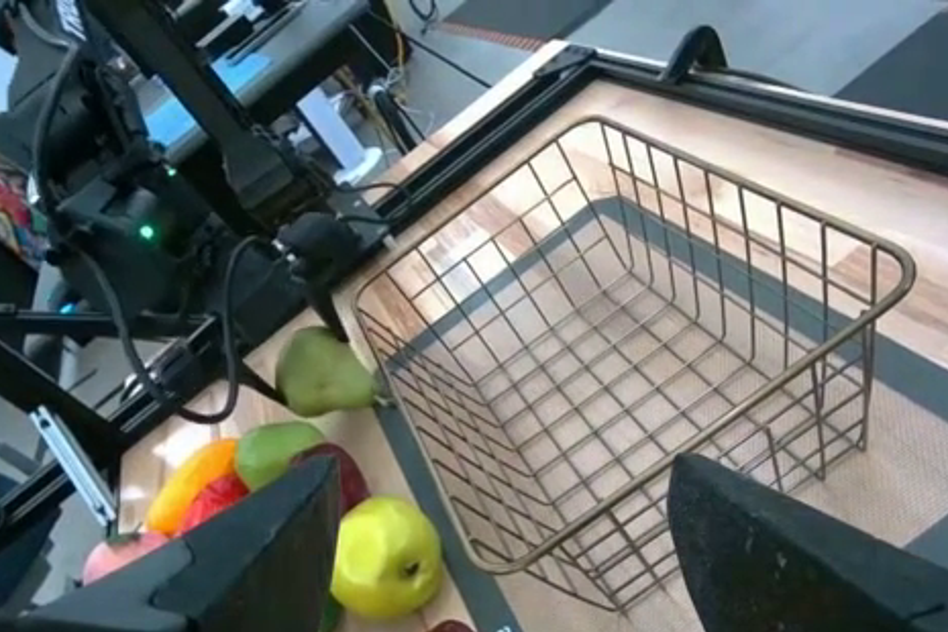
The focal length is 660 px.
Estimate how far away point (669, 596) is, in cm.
35.1
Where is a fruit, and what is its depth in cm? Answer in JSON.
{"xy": [386, 582], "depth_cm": 40.2}
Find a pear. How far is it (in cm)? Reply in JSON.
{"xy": [323, 376], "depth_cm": 55.1}
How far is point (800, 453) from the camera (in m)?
0.36
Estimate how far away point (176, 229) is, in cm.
44.2
